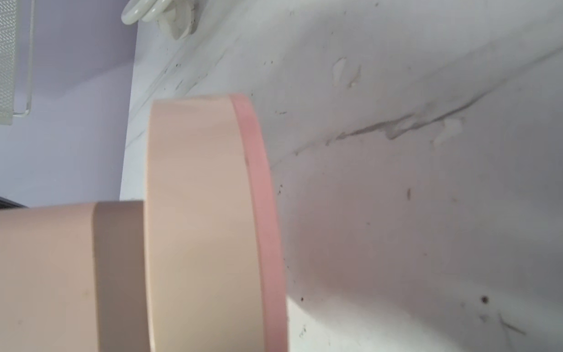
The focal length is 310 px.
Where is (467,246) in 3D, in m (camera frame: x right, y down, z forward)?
(0.058, 0.022, 0.110)

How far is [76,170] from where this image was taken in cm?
43.3

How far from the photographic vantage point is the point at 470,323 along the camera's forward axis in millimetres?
107

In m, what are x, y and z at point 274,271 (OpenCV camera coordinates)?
(-0.002, 0.020, 0.067)

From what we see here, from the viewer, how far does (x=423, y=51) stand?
0.127 metres

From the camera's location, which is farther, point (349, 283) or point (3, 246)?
point (349, 283)

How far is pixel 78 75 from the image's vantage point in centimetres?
41.0

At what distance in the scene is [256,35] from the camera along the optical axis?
19.7 cm

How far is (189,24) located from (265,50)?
0.336ft

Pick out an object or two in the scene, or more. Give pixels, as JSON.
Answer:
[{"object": "round pink socket", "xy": [205, 269]}]

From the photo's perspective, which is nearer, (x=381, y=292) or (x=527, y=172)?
(x=527, y=172)

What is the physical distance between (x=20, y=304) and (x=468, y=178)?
0.138 metres

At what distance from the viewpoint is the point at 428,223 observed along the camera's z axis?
0.119 m

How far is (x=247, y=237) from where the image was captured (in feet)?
0.222

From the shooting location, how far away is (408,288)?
0.121 meters

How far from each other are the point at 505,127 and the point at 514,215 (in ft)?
0.080

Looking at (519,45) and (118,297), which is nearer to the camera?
(118,297)

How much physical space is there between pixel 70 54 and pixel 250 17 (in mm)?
344
